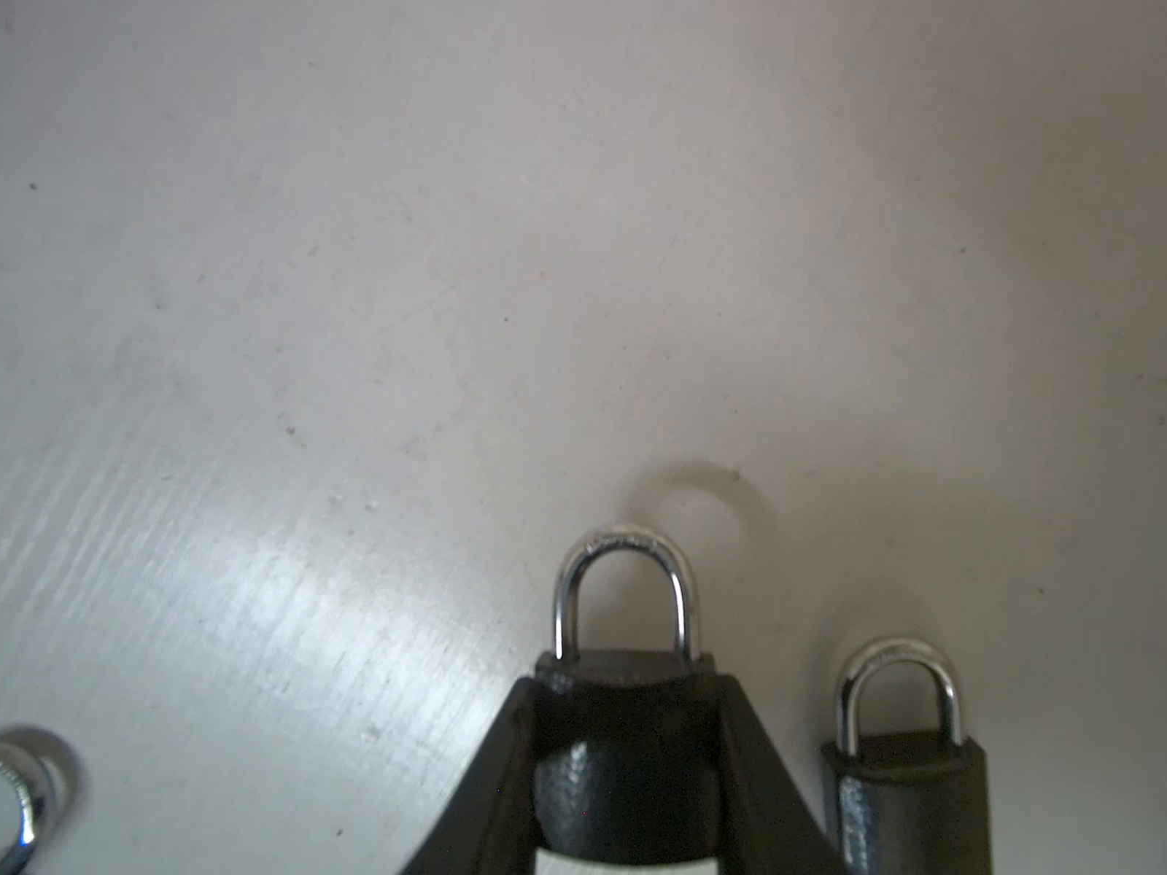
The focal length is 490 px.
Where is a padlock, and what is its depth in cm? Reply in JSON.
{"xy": [904, 782], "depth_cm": 10.0}
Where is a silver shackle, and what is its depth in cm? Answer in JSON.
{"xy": [564, 639], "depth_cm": 9.1}
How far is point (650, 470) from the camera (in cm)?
10.7
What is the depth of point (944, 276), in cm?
10.7
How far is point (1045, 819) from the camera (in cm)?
11.1
